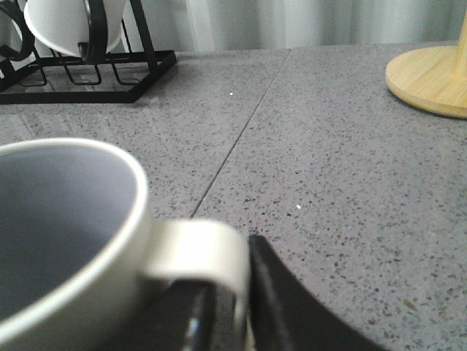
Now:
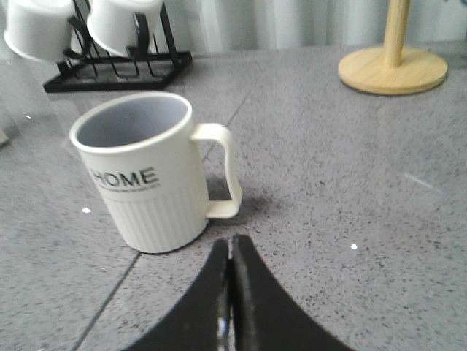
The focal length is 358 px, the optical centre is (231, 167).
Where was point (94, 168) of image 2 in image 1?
out of view
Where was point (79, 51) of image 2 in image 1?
[19, 50]
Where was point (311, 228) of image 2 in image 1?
out of view
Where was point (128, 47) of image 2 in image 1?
[81, 44]
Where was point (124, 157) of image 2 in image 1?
out of view
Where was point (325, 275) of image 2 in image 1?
out of view
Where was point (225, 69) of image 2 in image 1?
[219, 75]
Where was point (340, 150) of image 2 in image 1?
[424, 224]
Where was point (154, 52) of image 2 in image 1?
[125, 50]
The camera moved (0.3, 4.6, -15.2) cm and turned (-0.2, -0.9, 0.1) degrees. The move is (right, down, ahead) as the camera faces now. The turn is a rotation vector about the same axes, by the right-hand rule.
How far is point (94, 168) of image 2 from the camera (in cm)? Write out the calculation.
In image 1: out of view, so can't triangulate
Estimated depth ≈ 22.4 cm
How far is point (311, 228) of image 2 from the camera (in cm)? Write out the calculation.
In image 1: out of view, so can't triangulate
Estimated depth ≈ 27.0 cm
